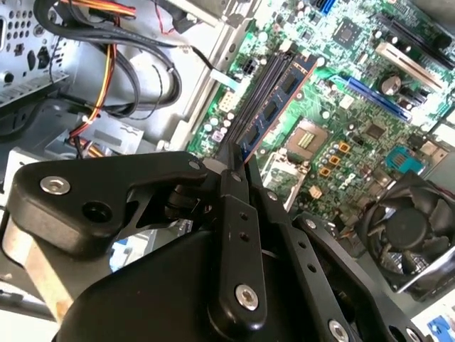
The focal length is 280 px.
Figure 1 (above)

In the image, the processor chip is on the right.
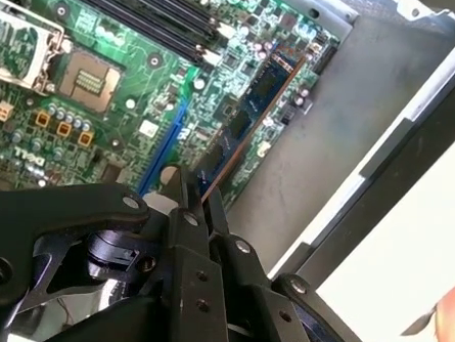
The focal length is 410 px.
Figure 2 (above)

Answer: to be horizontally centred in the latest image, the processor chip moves right.
